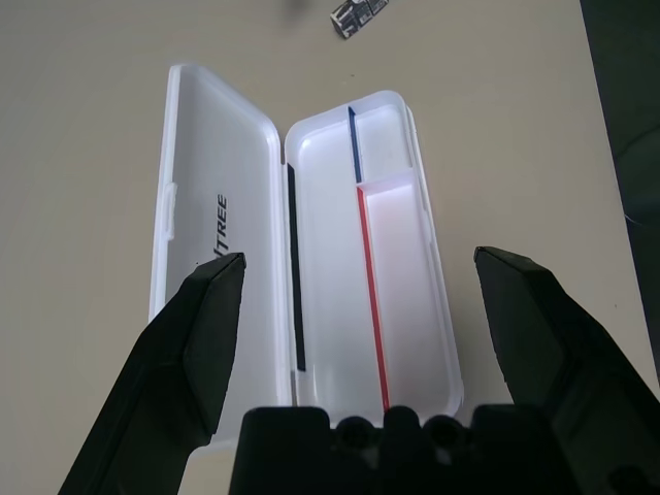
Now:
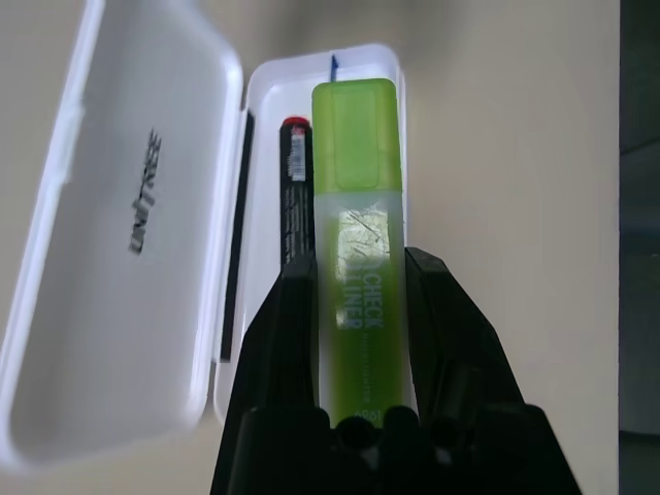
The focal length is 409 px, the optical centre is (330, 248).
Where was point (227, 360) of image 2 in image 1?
[303, 371]
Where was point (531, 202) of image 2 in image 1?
[540, 194]
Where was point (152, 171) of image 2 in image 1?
[223, 224]
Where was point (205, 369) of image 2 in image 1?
[287, 381]
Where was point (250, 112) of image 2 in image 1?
[289, 165]
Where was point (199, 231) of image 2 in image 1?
[265, 267]
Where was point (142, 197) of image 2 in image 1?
[219, 244]
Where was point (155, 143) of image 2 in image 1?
[222, 203]
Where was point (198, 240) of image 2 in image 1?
[265, 275]
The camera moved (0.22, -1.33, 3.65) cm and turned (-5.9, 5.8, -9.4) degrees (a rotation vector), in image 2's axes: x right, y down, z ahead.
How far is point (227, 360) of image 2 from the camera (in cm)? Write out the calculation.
Same point in image 1: (303, 371)
Lens distortion: small
With the camera's turn undone = (303, 371) rotated by (5.9, -5.8, 9.4) degrees = (246, 319)
Disparity in y = 319 − 360 = -41 px
Pixels from centre = 319 − 248 = 71 px
Depth = (focal length × move down − pixels from centre × move ahead) ÷ disparity = (409 × (-1.33) − 71 × 3.65) ÷ (-41) = (-543.97 − 259.15) ÷ (-41) = -803.12 ÷ (-41) = 19.6 cm
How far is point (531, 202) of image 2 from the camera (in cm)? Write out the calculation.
Same point in image 1: (540, 194)
Lens distortion: small
With the camera's turn undone = (540, 194) rotated by (5.9, -5.8, 9.4) degrees = (502, 185)
Disparity in x = 502 − 531 = -29 px
Pixels from centre = 502 − 330 = 172 px
Depth = (focal length × move right − pixels from centre × move ahead) ÷ disparity = (409 × 0.22 − 172 × 3.65) ÷ (-29) = (89.98 − 627.8) ÷ (-29) = -537.82 ÷ (-29) = 18.5 cm
